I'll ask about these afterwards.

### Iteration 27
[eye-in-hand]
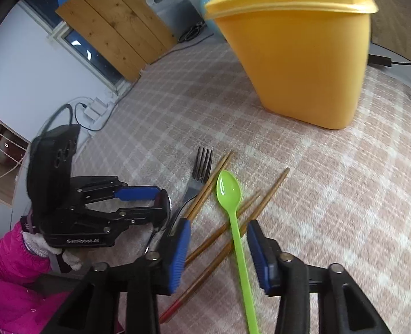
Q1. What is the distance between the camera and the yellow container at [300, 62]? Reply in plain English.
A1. Estimated at 0.102 meters.

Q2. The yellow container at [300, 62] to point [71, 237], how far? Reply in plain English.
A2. roughly 0.237 meters


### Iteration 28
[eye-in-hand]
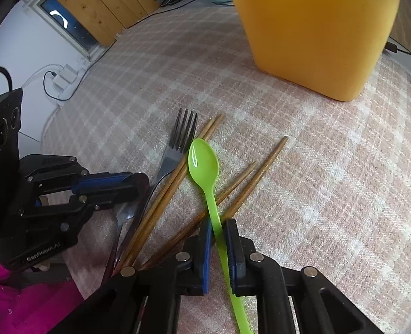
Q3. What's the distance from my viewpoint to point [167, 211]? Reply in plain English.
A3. 0.147 meters or so.

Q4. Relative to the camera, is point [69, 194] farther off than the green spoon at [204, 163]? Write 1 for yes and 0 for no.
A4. 1

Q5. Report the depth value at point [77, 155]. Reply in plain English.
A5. I'd say 0.237 meters.

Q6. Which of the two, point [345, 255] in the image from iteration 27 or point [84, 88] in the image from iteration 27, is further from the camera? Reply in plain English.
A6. Farther: point [84, 88] in the image from iteration 27


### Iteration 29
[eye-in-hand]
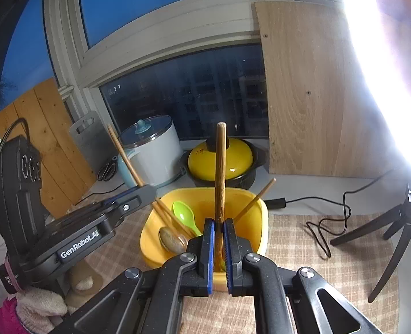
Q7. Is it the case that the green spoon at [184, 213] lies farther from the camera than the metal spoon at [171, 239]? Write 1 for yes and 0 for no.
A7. 1

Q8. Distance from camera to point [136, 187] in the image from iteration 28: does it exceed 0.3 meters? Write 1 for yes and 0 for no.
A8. 0

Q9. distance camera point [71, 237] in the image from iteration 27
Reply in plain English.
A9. Looks like 0.115 meters.


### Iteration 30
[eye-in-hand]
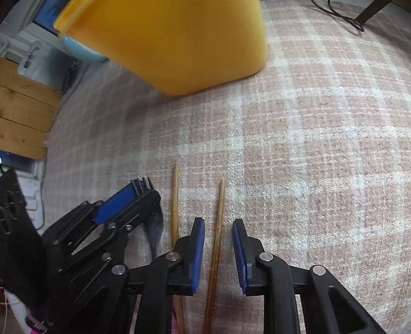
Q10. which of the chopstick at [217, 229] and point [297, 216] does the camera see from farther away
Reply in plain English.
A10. The chopstick at [217, 229], by depth.

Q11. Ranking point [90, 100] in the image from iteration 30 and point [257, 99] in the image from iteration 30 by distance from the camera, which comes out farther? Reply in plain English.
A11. Point [90, 100] in the image from iteration 30 sits farther back.

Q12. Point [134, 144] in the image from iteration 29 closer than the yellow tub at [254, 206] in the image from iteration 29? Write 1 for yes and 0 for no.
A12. 0


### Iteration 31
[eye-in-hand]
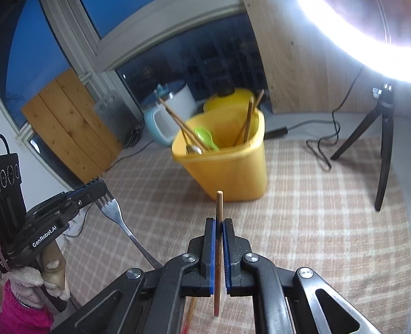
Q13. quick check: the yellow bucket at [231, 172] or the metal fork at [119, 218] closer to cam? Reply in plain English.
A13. Closer: the metal fork

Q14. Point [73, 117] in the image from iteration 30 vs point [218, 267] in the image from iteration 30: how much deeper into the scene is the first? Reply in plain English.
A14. It's 0.178 meters deeper.

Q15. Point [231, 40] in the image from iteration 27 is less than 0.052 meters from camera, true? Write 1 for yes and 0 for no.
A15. 0

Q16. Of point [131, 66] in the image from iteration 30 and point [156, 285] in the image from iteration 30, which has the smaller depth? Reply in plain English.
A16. Point [156, 285] in the image from iteration 30 is the nearer one.

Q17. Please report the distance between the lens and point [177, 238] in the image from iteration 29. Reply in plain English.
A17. Maybe 0.222 meters.

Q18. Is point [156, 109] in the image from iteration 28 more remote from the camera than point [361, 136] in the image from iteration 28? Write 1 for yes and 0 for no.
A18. 1

